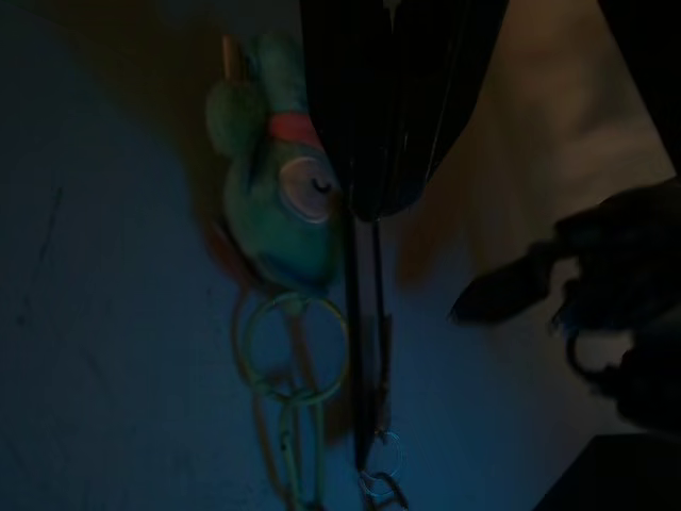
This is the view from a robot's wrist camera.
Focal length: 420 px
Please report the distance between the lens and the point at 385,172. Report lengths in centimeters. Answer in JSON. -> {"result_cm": 8.3}
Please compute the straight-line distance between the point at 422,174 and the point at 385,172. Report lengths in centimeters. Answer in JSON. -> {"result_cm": 0.7}
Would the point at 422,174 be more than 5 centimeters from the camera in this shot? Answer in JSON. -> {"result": true}
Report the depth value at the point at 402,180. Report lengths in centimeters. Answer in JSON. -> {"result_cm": 8.4}
